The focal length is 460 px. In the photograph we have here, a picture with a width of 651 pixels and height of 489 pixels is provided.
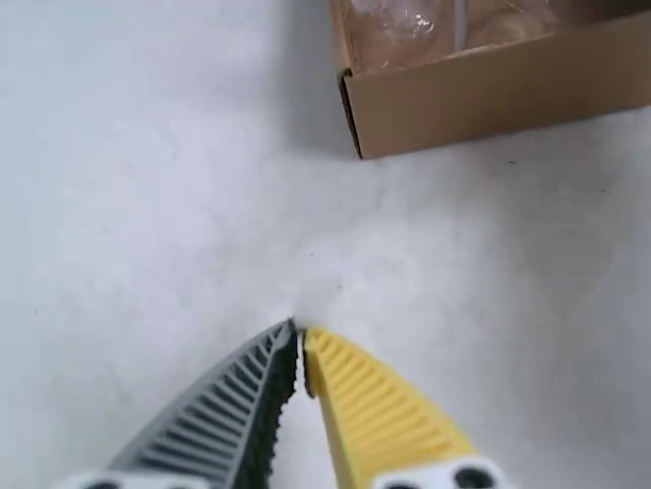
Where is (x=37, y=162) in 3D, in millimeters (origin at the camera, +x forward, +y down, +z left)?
(271, -49, 170)

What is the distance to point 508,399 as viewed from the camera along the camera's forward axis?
0.549ft

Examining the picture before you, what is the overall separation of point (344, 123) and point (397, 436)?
0.18 metres

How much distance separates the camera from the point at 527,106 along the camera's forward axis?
0.19m

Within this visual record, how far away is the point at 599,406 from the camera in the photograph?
0.16 metres

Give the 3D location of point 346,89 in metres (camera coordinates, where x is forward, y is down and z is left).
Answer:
(0.183, -0.062, -0.008)

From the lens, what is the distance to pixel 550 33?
16.0cm

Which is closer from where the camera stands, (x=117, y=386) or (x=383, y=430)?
(x=383, y=430)

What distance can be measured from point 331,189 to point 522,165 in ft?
0.29

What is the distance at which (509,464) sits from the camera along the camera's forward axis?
0.16 meters

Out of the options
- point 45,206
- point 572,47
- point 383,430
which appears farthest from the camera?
point 45,206

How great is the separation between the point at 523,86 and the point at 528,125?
3.0cm

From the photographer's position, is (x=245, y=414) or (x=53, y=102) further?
(x=53, y=102)

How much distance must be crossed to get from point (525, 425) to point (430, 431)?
9.2cm

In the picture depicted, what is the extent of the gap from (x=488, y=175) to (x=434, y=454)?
15.1 cm

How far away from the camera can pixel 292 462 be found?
0.17 metres

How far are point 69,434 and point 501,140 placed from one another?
23.1cm

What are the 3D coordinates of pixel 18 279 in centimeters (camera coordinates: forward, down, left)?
(23.5, 1.7, 15.7)

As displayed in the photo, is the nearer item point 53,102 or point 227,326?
point 227,326

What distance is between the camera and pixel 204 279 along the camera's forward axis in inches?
8.44

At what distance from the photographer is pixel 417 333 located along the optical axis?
0.18m

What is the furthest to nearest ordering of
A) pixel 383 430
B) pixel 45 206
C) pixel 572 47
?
pixel 45 206 → pixel 572 47 → pixel 383 430

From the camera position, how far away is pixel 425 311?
18.7 centimetres
